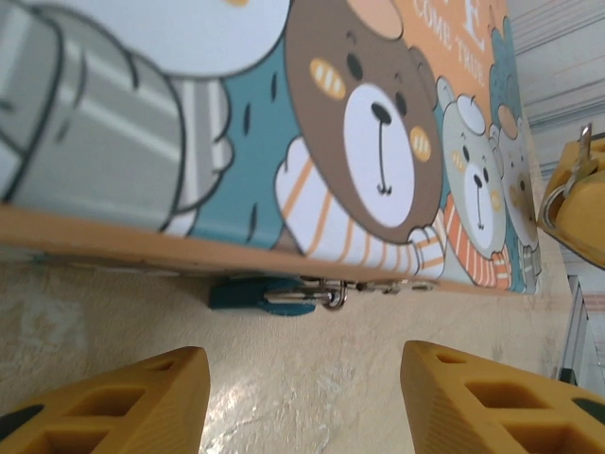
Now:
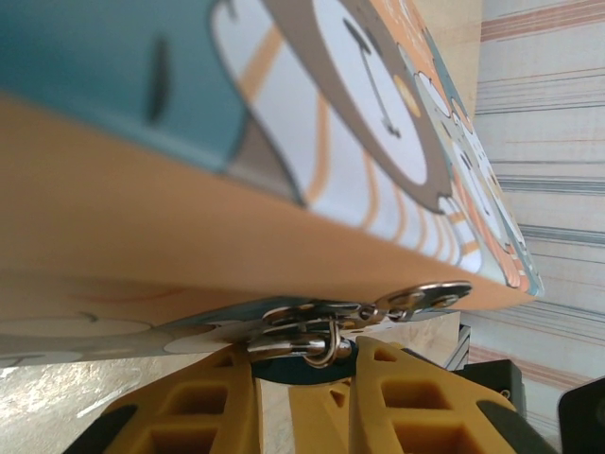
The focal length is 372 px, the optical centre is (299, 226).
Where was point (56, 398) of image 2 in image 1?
out of view
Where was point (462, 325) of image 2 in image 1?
[569, 276]
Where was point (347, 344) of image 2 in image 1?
moved
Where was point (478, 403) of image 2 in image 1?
on the gripper
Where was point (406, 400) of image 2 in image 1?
on the gripper
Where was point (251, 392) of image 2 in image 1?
on the gripper
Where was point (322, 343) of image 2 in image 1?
moved
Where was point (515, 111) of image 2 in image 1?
[552, 39]
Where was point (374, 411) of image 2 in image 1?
on the gripper
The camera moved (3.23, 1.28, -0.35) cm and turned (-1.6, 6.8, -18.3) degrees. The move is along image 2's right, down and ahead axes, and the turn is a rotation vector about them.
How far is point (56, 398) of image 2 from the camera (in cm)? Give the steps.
Match in image 1: out of view, so can't triangulate
Depth ≈ 12.7 cm
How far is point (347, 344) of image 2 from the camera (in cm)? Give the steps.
Match in image 1: it moved, so can't triangulate
Depth ≈ 7.8 cm
